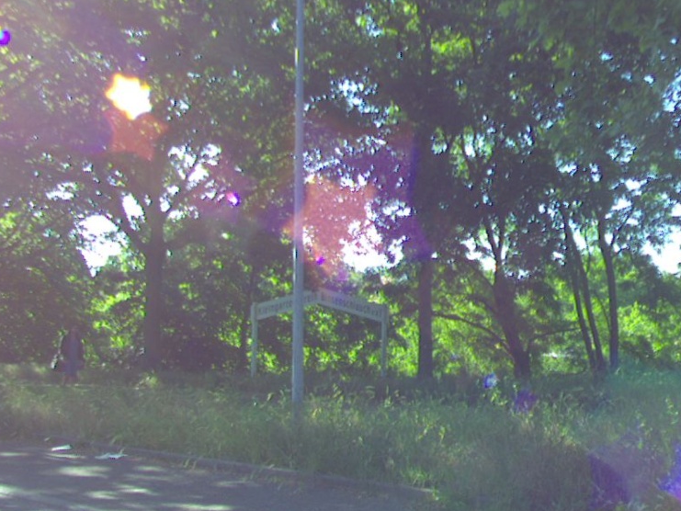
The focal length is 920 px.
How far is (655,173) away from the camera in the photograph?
2450cm

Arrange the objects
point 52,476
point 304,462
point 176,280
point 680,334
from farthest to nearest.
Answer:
point 176,280 → point 680,334 → point 52,476 → point 304,462

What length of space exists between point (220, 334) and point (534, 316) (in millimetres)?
9190

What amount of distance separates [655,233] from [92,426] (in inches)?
536

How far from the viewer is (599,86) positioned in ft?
17.8

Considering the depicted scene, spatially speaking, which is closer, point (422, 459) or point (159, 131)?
point (422, 459)

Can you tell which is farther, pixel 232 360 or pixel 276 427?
pixel 232 360

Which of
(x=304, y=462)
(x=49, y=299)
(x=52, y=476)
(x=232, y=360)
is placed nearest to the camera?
(x=304, y=462)

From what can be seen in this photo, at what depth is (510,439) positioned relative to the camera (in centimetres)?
784

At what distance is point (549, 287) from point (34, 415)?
37.0ft

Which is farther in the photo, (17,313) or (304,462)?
(17,313)

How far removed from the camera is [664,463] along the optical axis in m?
6.51

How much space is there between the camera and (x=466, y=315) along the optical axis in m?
25.6

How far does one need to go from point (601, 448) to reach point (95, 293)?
3168cm

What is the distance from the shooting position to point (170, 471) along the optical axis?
33.7 ft

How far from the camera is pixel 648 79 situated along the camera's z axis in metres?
4.75

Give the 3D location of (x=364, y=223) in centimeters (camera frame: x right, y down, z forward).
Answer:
(48, -57, 1761)

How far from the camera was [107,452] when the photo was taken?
1166 centimetres

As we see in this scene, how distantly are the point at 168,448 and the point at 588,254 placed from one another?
14.7 m

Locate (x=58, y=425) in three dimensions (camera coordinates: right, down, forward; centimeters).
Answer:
(-394, 233, 1307)

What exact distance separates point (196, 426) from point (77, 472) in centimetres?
140

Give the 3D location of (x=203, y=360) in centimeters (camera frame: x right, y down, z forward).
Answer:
(-406, 309, 2770)

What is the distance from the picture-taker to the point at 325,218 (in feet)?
56.8
